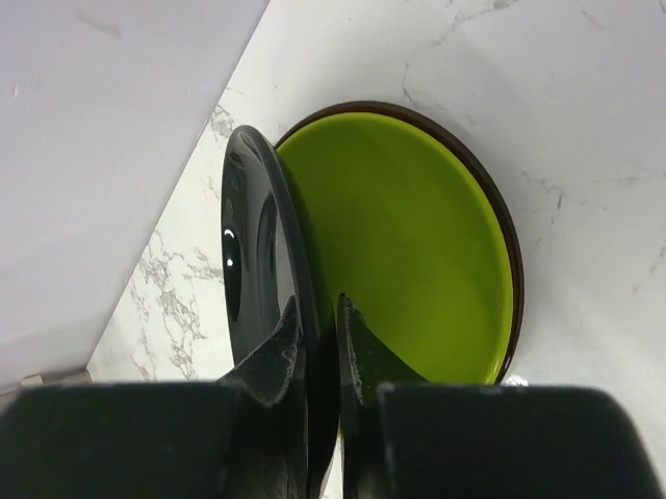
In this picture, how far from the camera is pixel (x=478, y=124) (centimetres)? 16.5 centimetres
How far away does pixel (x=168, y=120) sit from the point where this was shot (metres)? 0.267 metres
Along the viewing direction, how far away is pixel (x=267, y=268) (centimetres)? 20.1 centimetres
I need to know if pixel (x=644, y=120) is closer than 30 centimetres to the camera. yep
